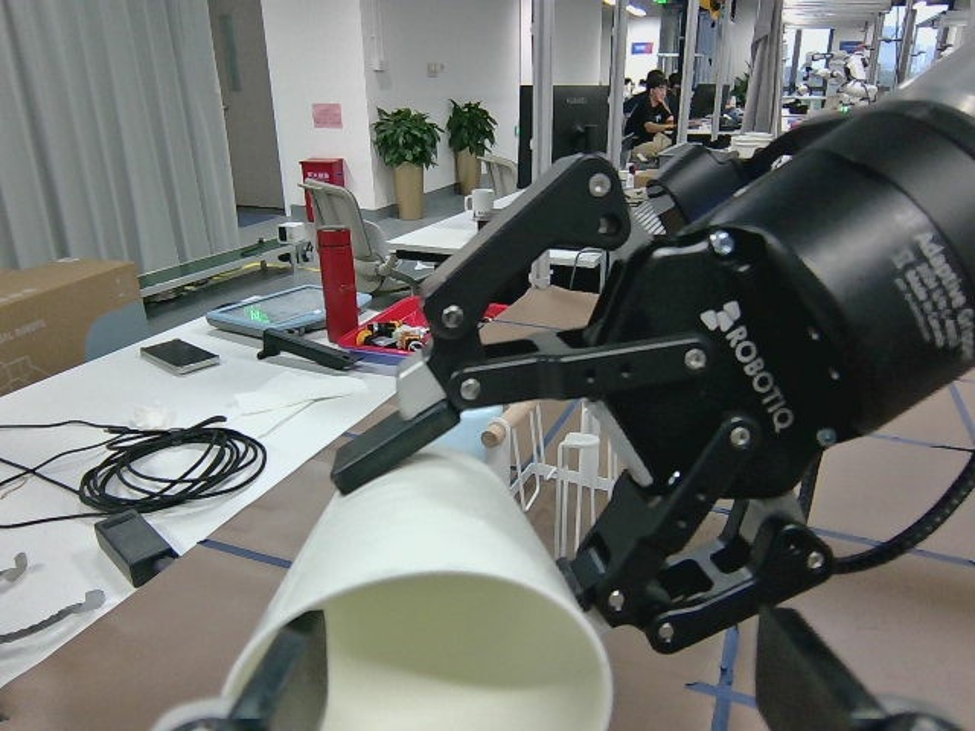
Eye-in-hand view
Query: in my own camera frame should I move up or down so I'm pointing straight at the cup at (459, 628)
Options: down | up
Result: down
Query: How far must the end effector move forward until its tips are level with the cup at (459, 628)?
Options: 55 mm | 92 mm | 34 mm | 20 mm
Result: 20 mm
Query: Is the gripper currently to the right of the cup at (459, 628), so that it must move left?
Options: Yes | No
Result: Yes
